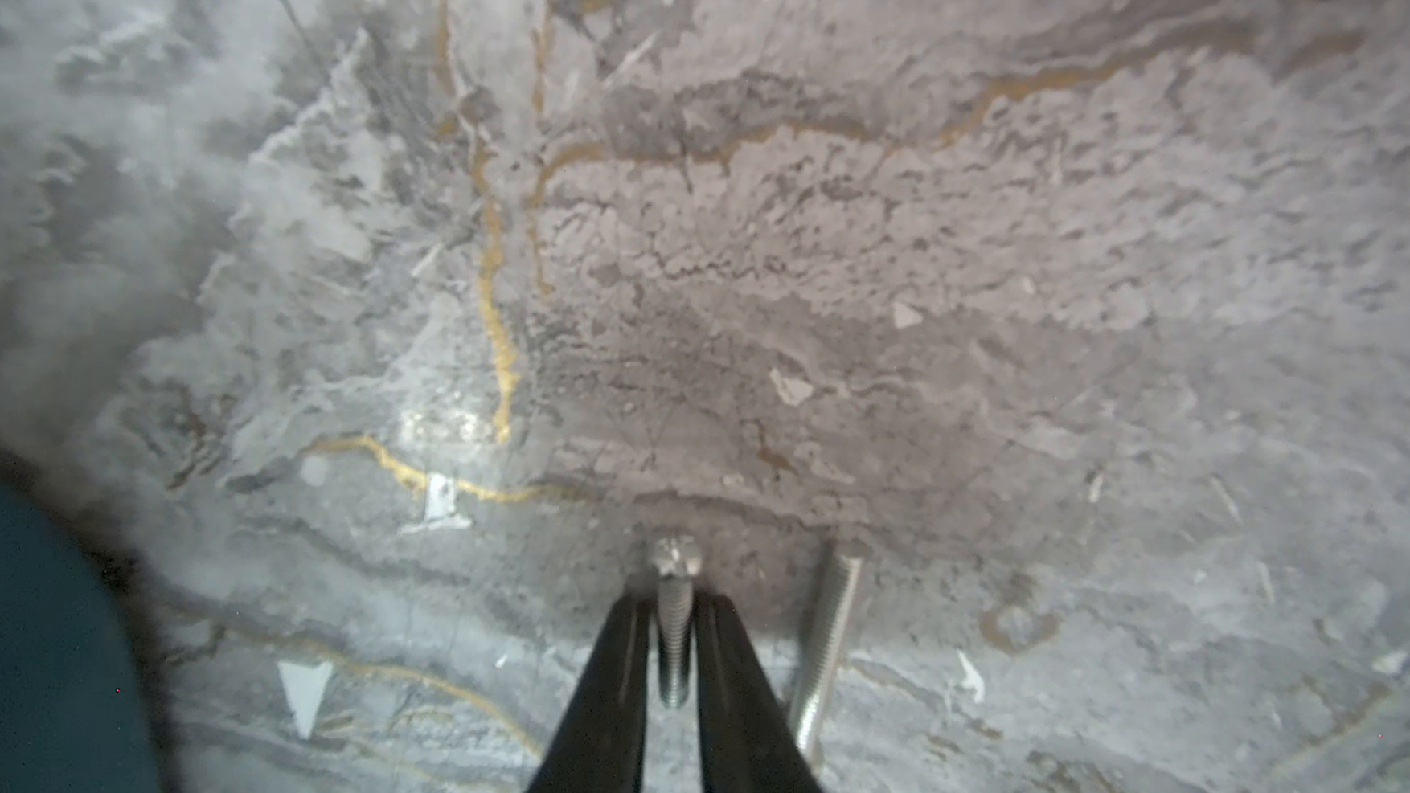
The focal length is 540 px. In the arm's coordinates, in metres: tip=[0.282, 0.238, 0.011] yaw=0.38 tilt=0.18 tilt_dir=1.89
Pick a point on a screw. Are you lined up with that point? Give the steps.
Screw: at (673, 556)
Going straight down, the gripper lands at: (684, 627)
Gap right in the picture ≈ -0.002 m
Gap up in the picture ≈ 0.014 m
Picture right, in the arm's axes = (cos(yaw), sin(yaw)) = (cos(0.38), sin(0.38)) = (0.929, 0.371)
Picture up, in the arm's axes = (-sin(yaw), cos(yaw)) = (-0.371, 0.929)
Move = gap right × picture right + gap up × picture up = -0.002 × (0.929, 0.371) + 0.014 × (-0.371, 0.929) = (-0.007, 0.012) m
New position = tip + move = (0.282, 0.238) + (-0.007, 0.012) = (0.275, 0.250) m
Length of the move = √((-0.007)² + 0.012²) = 0.014 m
Lined up (within 0.02 m)? 0.014 < 0.02, so yes
